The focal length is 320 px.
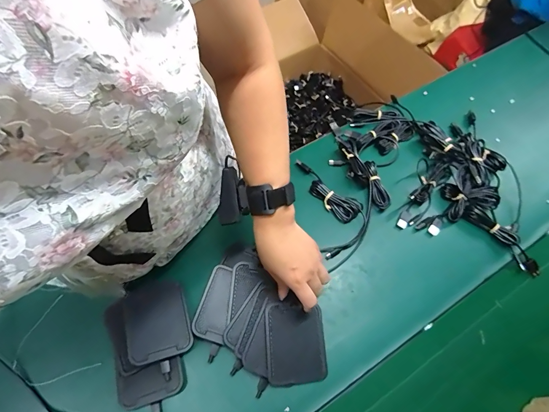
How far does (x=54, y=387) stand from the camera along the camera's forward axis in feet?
1.361

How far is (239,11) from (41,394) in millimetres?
498

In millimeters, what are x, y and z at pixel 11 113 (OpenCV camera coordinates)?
(-112, -39, 141)

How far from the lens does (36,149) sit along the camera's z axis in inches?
6.36

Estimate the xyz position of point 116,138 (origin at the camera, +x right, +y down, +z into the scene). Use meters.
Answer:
(-0.090, -0.038, 0.186)

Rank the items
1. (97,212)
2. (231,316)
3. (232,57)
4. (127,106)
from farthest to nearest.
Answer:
(231,316)
(232,57)
(97,212)
(127,106)

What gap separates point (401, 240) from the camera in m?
0.522

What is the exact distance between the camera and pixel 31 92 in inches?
5.53

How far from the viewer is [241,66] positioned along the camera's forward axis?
0.313m

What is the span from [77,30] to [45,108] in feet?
0.121

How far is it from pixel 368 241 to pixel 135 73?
1.398 ft

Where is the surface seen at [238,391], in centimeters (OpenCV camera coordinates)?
(-4.7, 24.3, 41.5)

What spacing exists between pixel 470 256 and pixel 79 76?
0.560 meters

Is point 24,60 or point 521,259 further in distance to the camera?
point 521,259

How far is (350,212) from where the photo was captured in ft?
1.696

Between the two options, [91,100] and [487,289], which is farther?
[487,289]

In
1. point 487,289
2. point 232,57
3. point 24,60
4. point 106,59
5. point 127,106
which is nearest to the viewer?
point 24,60

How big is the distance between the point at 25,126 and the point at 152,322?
0.342 m

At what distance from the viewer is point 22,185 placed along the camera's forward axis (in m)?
0.173

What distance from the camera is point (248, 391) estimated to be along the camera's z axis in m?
0.416

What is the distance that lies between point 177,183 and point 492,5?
3.972ft

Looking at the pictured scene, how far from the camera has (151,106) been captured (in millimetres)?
187

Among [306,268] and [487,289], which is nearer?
[306,268]
